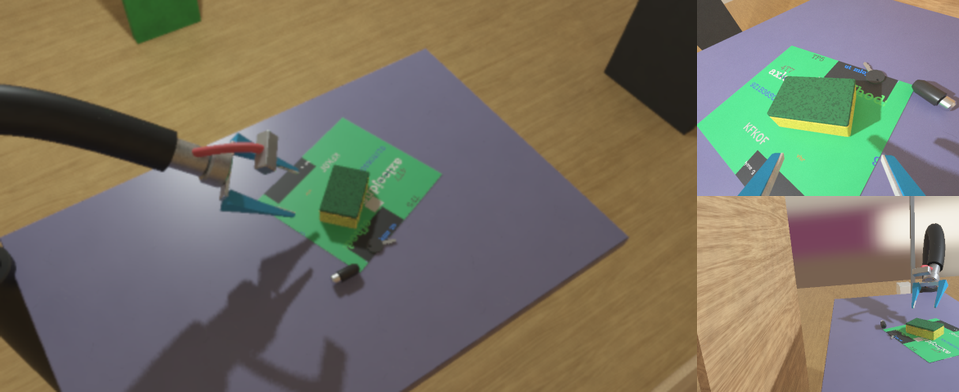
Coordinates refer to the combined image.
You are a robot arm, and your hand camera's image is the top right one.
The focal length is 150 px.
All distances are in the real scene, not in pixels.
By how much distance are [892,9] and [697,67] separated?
1.523 feet

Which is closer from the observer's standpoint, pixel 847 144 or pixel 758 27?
pixel 847 144

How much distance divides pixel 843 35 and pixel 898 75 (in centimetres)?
15.1

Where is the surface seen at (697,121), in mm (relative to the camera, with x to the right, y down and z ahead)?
(-210, 38, 236)

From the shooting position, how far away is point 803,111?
0.166 meters

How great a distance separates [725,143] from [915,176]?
23.3 centimetres

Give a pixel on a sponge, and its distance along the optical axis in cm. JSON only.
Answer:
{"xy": [815, 104], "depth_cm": 16.8}

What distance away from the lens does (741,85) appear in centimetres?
27.0

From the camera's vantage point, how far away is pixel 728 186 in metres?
0.167

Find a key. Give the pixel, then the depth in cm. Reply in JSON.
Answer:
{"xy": [873, 75], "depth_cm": 22.1}

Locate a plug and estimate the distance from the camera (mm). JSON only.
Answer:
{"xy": [933, 95], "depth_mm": 169}

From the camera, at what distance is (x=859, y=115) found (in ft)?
0.620

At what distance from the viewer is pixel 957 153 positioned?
0.479 ft

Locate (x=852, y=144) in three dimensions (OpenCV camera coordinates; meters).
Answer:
(0.028, 0.054, 0.169)

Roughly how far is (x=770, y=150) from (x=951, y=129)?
8.30 inches

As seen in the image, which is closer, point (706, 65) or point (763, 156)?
point (763, 156)

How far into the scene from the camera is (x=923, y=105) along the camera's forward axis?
182 mm

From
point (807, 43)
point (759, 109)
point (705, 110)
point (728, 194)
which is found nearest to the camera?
point (728, 194)

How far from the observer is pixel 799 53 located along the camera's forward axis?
0.295 metres

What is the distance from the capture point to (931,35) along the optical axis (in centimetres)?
25.7
